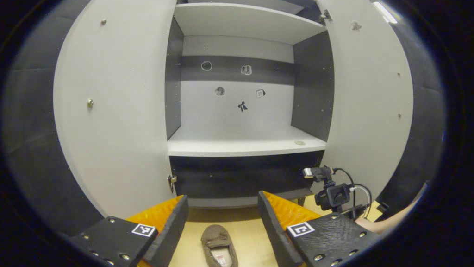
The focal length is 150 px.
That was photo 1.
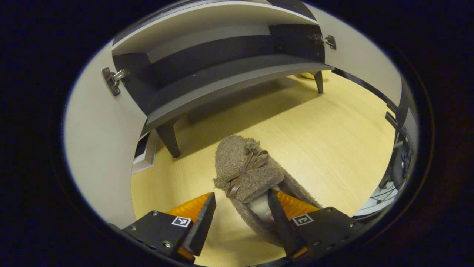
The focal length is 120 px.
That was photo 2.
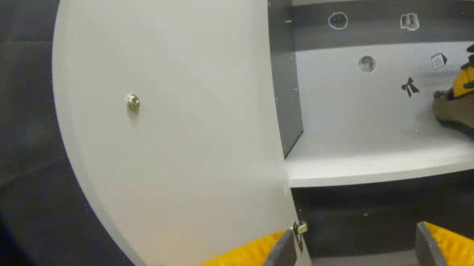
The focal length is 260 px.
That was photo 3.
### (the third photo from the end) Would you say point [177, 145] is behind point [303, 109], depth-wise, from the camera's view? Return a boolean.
False

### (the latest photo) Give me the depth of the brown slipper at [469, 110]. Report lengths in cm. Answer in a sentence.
The scene depth at the brown slipper at [469, 110] is 28.5 centimeters.

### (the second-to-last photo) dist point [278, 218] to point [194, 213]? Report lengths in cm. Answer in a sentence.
From point [278, 218] to point [194, 213] it is 7.3 centimeters.

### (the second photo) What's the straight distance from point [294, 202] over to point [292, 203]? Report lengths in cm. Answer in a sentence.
Point [292, 203] lies at a distance from point [294, 202] of about 0.3 centimeters.

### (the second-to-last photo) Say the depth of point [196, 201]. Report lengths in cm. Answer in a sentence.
The distance between the lens and point [196, 201] is 9.2 centimeters.

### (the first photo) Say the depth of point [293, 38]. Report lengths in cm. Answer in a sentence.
From the lens, point [293, 38] is about 47.5 centimeters away.

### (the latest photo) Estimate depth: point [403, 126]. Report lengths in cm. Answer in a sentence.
Looking through the camera, point [403, 126] is about 47.4 centimeters away.

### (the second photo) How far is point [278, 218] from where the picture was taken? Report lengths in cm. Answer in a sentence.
Point [278, 218] has a depth from the camera of 7.3 centimeters.

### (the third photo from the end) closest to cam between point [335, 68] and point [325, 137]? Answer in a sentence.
Comparing point [335, 68] and point [325, 137], the smaller distance from the camera belongs to point [335, 68].

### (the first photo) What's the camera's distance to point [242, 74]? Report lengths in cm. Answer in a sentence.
The scene depth at point [242, 74] is 54.7 centimeters.

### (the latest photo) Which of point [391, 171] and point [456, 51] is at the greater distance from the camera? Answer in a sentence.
For point [391, 171] versus point [456, 51], the deeper object is point [456, 51].

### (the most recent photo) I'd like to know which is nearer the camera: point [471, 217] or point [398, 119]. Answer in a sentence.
Looking at point [471, 217] and point [398, 119], the camera sits closer to point [471, 217].

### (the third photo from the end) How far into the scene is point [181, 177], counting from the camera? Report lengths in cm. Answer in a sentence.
In camera coordinates, point [181, 177] has a depth of 47.8 centimeters.

